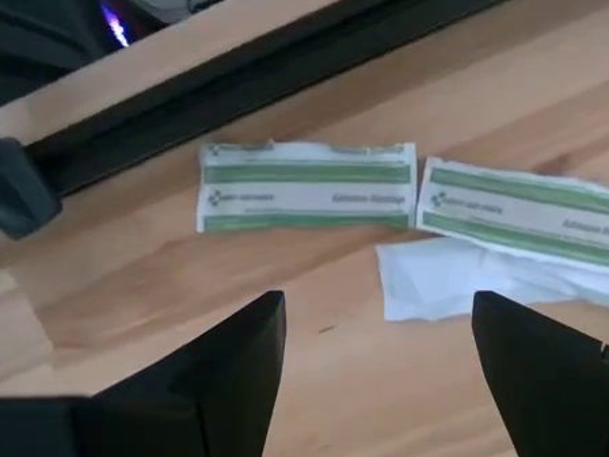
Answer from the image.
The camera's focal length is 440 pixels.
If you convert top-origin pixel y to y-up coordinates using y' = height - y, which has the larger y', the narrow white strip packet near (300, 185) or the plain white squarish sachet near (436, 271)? the narrow white strip packet
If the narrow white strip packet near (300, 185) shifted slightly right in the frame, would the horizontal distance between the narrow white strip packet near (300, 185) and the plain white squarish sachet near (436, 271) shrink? yes
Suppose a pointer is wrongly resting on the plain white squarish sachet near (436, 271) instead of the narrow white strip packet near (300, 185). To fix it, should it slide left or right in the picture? left
